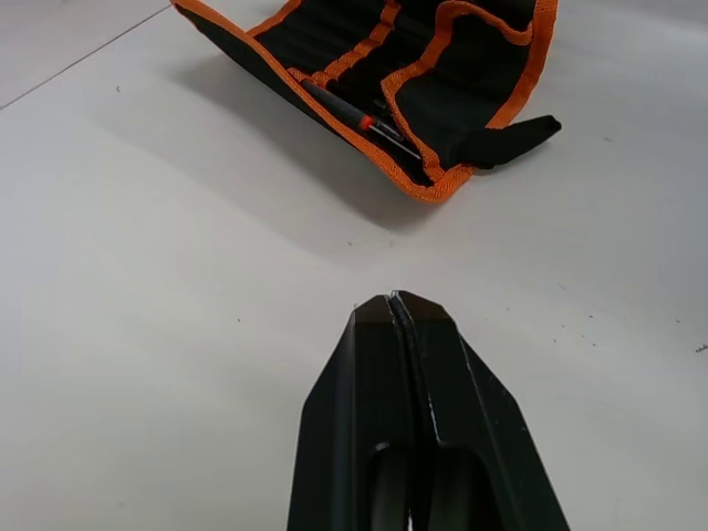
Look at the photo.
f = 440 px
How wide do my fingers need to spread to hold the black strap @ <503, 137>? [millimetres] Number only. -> 17
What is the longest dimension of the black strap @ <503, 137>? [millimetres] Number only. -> 51
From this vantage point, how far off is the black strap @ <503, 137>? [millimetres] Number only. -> 214
